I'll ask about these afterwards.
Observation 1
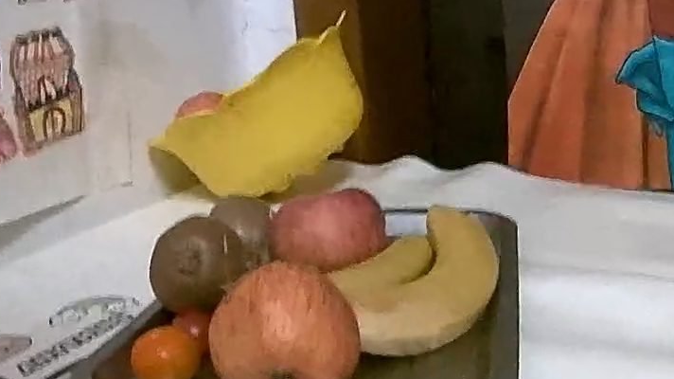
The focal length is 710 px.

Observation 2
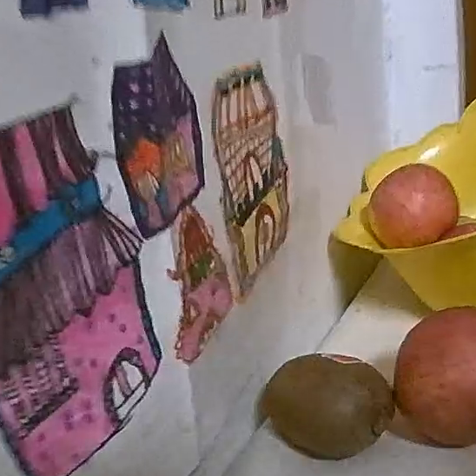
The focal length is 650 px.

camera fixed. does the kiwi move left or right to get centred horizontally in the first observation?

right

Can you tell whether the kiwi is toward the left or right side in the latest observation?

right

